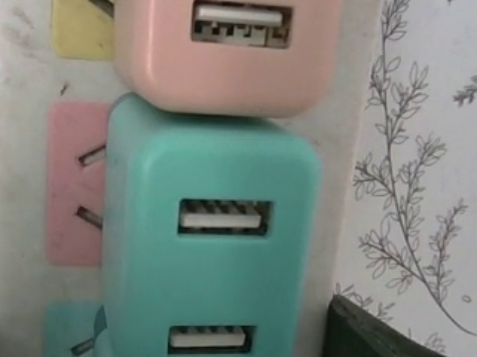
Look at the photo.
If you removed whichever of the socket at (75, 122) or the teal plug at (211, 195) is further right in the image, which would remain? The socket
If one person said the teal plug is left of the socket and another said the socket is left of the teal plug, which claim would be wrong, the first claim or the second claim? The first claim
